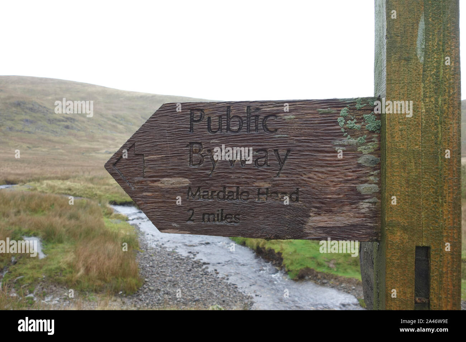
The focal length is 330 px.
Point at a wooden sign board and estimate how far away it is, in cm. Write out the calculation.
Location: (258, 168)
Edge pixels: (105, 166), (379, 170)
Span in pixels = √((379 − 105)² + (170 − 166)²) = 274 px
Actual span ≈ 44.7 cm
Depth = focal length × actual span ÷ span in pixels = 330 × 44.7 ÷ 274 = 53.8 cm
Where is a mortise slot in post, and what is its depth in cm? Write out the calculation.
Location: (422, 278)
Edge pixels: (421, 309), (422, 247)
Span in pixels = √((422 − 421)² + (309 − 247)²) = 62 px
Actual span ≈ 9.7 cm
Depth = focal length × actual span ÷ span in pixels = 330 × 9.7 ÷ 62 = 51.6 cm
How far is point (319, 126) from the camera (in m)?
0.536
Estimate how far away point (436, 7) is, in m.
0.510
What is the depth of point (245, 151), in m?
0.546
